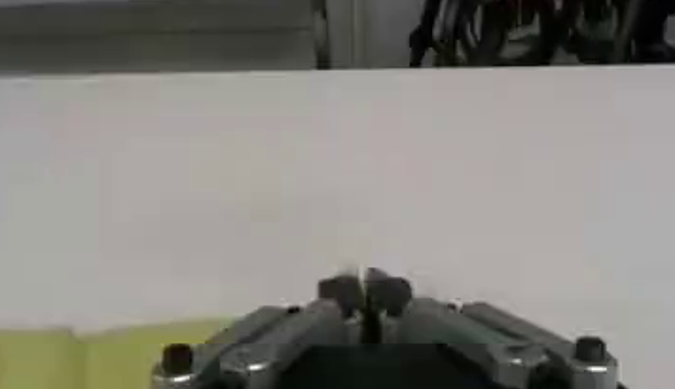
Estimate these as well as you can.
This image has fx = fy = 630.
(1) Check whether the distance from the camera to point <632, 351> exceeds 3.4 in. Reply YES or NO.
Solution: YES.
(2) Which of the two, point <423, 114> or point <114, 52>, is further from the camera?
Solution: Point <114, 52>.
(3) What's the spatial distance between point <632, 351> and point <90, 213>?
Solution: 8.7 in.
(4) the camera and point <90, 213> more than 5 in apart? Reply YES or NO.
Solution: YES.
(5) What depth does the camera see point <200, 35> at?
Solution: 48.0 in.
